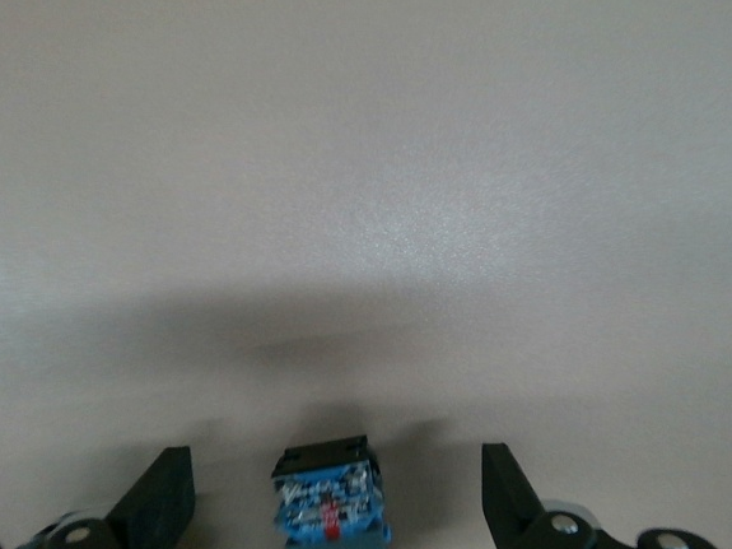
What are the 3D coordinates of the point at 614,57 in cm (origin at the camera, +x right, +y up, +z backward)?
(9.7, 8.5, -19.0)

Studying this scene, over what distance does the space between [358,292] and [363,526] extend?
0.082m

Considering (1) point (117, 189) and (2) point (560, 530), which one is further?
(1) point (117, 189)

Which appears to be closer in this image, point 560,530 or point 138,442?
point 560,530

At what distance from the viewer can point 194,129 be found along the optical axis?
0.621 ft

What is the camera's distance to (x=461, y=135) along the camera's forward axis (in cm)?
19.0

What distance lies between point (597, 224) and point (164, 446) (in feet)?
0.618

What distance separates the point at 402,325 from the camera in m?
0.190

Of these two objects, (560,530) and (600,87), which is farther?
(600,87)

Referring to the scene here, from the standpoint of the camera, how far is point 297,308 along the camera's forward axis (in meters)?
0.190

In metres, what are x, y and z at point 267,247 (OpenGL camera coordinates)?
(-0.038, 0.010, -0.190)

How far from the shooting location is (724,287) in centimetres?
19.0

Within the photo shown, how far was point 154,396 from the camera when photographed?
0.622 ft

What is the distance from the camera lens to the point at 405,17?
189mm

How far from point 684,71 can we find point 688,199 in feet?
0.164

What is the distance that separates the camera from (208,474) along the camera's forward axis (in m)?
0.190

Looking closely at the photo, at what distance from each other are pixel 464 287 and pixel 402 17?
0.107 metres

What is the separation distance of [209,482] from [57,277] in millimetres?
98

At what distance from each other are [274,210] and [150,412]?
0.091m

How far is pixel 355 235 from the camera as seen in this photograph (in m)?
0.190

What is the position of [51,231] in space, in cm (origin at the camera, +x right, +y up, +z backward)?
(-12.1, 1.7, -18.9)
